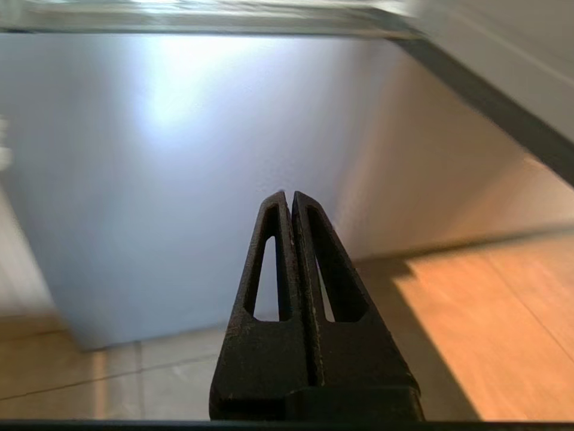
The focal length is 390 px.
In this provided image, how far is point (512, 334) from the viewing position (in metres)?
1.143

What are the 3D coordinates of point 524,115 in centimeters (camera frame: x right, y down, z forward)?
(21.5, -9.1, 36.6)

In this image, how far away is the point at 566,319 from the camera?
1.211 metres

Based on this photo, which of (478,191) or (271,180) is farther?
(478,191)

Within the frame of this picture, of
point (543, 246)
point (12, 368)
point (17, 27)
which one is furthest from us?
point (543, 246)

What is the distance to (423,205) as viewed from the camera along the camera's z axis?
3.552 feet

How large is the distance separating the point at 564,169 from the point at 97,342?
94.9cm

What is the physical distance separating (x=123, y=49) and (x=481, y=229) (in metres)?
1.208

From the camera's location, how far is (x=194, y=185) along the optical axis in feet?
2.173

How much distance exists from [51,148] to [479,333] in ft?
3.787

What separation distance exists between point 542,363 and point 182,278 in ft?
3.279

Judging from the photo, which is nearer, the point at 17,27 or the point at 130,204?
the point at 17,27

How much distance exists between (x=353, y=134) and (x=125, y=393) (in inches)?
30.07

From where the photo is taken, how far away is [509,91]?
374mm

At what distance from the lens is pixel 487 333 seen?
113.3 centimetres

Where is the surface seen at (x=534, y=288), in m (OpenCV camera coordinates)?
(0.783, 0.232, 1.276)

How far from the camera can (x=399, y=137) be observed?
0.854m

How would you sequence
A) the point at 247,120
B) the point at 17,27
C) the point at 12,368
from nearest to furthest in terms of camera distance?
the point at 17,27 → the point at 247,120 → the point at 12,368

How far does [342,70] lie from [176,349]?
2.489ft

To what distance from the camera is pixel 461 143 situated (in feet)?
3.110

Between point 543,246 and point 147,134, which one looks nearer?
point 147,134

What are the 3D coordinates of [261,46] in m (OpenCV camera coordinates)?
(-0.037, -0.238, 0.541)

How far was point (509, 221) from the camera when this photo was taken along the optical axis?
4.358ft
